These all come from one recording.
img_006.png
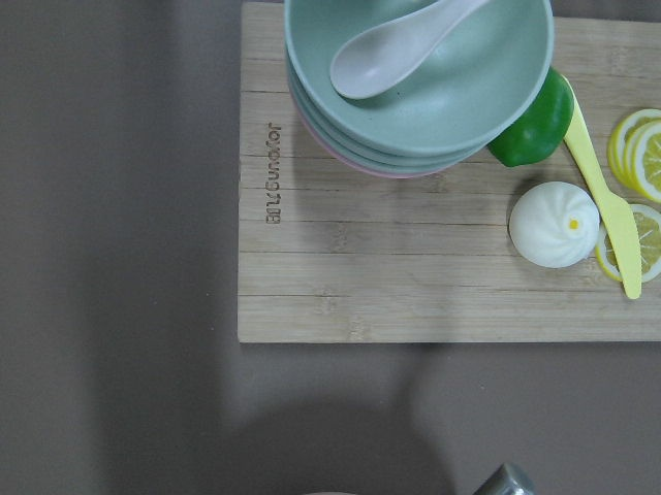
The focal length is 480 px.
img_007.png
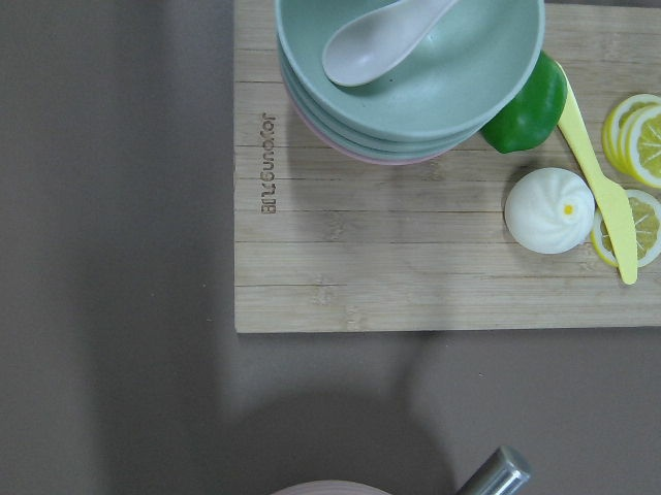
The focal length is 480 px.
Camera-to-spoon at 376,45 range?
about 27.4 cm
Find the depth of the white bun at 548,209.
about 31.8 cm
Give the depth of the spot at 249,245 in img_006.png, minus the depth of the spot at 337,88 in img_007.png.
5.7 cm
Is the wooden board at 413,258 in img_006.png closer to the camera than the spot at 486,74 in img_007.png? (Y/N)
N
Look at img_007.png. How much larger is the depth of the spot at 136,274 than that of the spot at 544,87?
about 4.5 cm
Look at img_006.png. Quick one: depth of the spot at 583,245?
about 31.9 cm
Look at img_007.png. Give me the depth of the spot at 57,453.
about 34.3 cm
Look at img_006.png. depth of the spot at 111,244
about 34.3 cm
